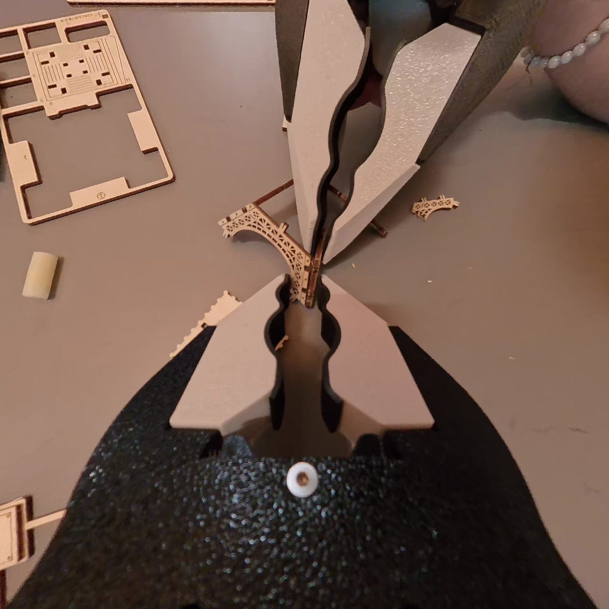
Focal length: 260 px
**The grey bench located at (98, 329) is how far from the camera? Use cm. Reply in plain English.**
Somewhere near 14.2 cm.

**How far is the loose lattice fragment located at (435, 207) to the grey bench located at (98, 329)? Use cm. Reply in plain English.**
Looks like 22.0 cm.

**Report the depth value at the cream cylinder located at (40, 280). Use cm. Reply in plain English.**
Somewhere near 13.9 cm.

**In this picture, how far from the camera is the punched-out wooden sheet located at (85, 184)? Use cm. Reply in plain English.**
Roughly 16.3 cm.

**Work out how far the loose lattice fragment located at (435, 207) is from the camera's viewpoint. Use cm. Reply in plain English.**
17.3 cm from the camera.

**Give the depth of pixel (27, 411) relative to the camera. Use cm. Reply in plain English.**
I'd say 13.0 cm.

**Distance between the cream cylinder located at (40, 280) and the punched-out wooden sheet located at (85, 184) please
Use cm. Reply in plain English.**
My estimate is 6.8 cm.

